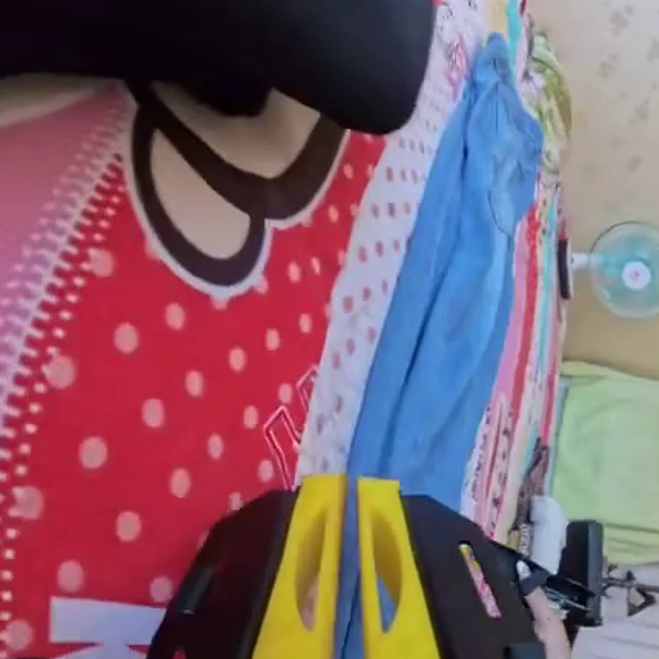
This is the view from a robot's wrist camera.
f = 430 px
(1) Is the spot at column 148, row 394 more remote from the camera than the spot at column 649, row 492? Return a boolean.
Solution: false
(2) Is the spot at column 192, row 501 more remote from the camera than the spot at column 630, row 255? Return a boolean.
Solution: false
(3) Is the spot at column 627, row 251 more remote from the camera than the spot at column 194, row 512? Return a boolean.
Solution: true
